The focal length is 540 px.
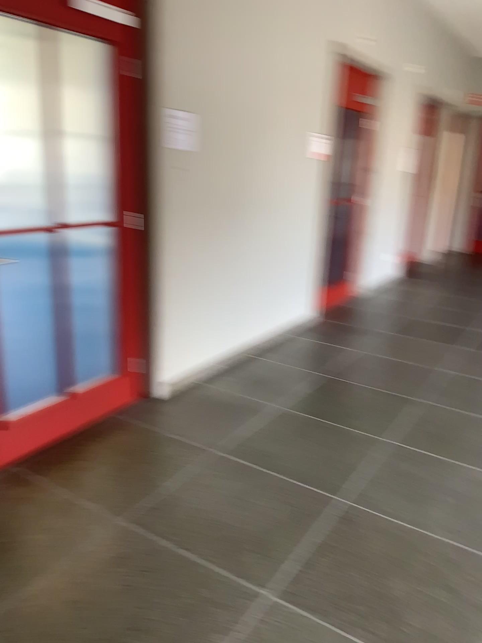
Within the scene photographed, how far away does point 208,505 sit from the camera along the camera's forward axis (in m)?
2.34

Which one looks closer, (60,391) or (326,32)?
(60,391)

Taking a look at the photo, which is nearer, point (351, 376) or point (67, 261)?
point (67, 261)

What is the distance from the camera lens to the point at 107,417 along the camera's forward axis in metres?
3.06

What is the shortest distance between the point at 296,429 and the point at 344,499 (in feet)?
2.21

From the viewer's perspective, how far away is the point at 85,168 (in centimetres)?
268

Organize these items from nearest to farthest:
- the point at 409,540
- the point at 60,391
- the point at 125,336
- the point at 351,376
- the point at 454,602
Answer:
1. the point at 454,602
2. the point at 409,540
3. the point at 60,391
4. the point at 125,336
5. the point at 351,376

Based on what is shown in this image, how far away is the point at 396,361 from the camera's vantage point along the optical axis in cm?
421

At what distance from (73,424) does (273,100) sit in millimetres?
2762

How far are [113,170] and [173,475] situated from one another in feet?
5.25

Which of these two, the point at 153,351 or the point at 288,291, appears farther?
the point at 288,291

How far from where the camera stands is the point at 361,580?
1.95 meters

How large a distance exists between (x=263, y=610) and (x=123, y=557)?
565 mm

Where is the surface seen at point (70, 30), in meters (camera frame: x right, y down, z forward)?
(-0.79, -1.34, 2.48)

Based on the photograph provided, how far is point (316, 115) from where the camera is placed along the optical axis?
4.84 metres

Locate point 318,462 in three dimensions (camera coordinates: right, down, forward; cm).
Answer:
(39, 72, 272)

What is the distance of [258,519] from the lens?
2254 mm

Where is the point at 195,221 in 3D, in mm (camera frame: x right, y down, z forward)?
(-301, -641, 3490)

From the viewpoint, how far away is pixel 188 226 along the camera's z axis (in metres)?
3.43

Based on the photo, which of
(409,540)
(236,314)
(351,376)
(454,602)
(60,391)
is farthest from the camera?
(236,314)

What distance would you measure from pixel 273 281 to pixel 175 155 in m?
1.71

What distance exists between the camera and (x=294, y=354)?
4.31m

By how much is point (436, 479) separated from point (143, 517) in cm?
140
